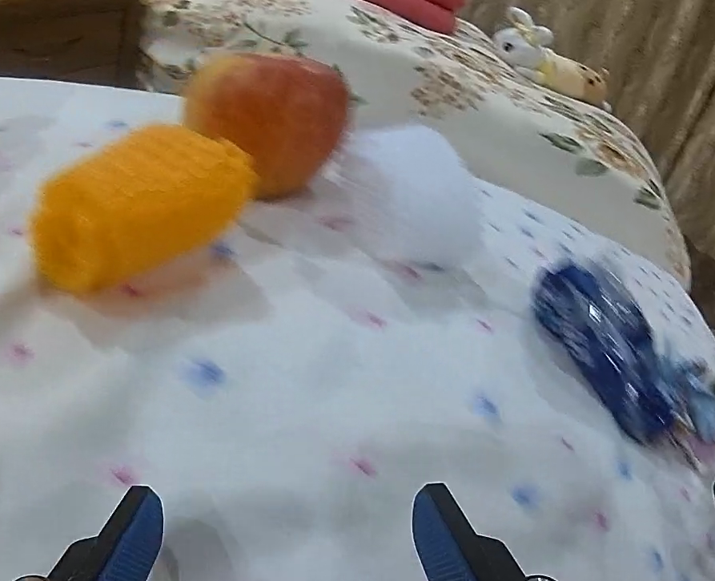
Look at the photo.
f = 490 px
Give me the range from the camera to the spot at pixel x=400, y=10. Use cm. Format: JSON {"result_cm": 115.9}
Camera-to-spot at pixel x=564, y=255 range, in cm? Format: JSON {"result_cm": 34.0}
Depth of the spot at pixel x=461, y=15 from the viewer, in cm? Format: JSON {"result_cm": 183.4}
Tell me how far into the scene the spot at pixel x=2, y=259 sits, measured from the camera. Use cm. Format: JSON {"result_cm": 16.7}
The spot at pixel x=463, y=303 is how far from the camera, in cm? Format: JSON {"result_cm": 24.7}
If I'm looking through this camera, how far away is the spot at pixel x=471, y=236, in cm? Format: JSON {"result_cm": 24.9}
